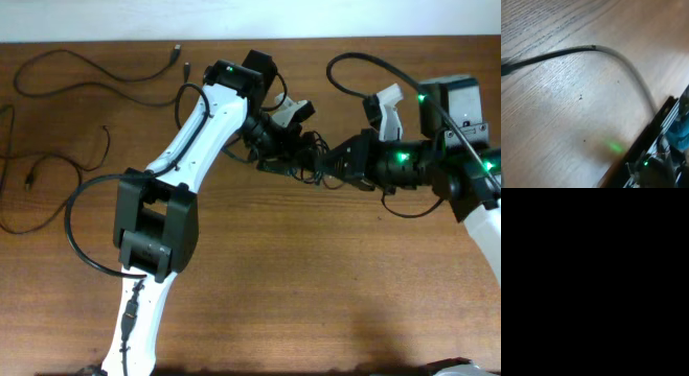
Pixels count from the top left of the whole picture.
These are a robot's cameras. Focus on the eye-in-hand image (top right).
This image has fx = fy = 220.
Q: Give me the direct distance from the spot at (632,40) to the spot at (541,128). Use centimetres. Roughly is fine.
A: My estimate is 19 centimetres.
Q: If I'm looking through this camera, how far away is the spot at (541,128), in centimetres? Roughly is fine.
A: Estimated at 24 centimetres.
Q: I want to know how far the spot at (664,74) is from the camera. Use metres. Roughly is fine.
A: The camera is 0.48 metres from the spot at (664,74).
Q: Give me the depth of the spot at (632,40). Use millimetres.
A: About 334 millimetres from the camera.
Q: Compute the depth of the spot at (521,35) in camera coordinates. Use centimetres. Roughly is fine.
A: The camera is 18 centimetres from the spot at (521,35).
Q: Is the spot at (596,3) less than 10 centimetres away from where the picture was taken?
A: no
